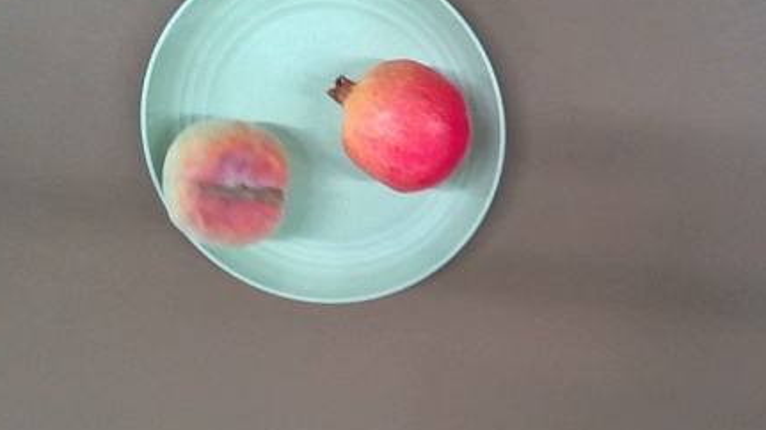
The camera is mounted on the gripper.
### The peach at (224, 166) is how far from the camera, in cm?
39.5 cm.

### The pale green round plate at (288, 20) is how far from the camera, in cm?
43.2 cm.

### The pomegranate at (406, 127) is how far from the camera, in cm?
38.4 cm.

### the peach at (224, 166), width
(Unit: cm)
7.0 cm.

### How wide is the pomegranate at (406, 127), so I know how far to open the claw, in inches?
2.9 in.

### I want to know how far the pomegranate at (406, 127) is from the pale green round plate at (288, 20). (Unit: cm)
11.8 cm.

